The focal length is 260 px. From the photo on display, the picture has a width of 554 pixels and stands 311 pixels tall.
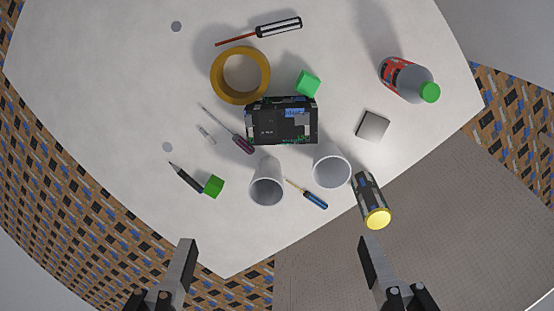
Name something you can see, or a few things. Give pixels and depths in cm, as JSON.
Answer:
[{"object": "screwdriver", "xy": [271, 28], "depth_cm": 39.6}, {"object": "cup", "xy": [267, 187], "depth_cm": 51.3}, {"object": "box", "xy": [281, 121], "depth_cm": 41.6}, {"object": "block", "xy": [307, 84], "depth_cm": 41.7}, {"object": "bottle", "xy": [409, 80], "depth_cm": 33.5}]

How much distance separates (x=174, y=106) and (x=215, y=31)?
170 mm

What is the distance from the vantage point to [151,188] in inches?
23.11

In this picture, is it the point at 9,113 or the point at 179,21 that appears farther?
the point at 9,113

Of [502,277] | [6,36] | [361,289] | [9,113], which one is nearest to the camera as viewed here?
[502,277]

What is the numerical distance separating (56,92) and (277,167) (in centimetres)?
57.2

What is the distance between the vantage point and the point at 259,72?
45.3 cm

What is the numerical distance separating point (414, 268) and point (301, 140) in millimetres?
471

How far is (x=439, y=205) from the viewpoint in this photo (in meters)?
0.65

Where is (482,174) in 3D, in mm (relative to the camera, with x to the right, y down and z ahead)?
(588, 53, 586)

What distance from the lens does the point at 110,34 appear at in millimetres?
414

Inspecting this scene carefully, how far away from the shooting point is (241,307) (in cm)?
244.8

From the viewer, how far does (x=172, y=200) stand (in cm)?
60.1

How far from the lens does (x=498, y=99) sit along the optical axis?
4.291ft

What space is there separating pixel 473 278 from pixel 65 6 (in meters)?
1.09

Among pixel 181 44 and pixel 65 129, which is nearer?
pixel 181 44

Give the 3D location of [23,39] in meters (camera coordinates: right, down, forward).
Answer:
(-0.652, -0.300, 0.397)

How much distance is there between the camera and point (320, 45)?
0.43 meters
